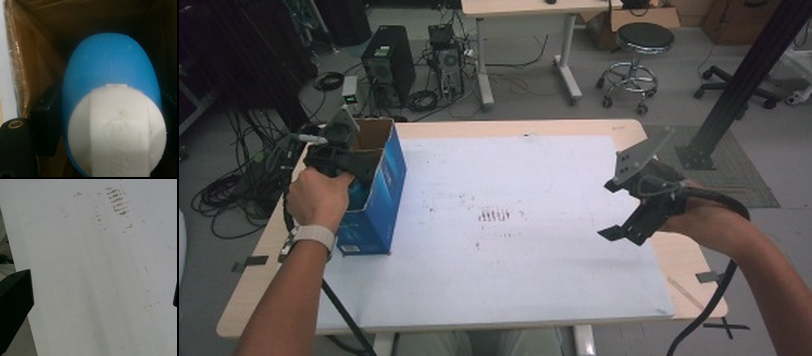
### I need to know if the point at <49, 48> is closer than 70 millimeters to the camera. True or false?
False.

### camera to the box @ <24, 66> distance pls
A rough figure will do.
Approx. 98 millimeters.

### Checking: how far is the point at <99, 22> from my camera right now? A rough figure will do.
Approx. 127 millimeters.

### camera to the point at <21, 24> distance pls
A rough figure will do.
Approx. 100 millimeters.

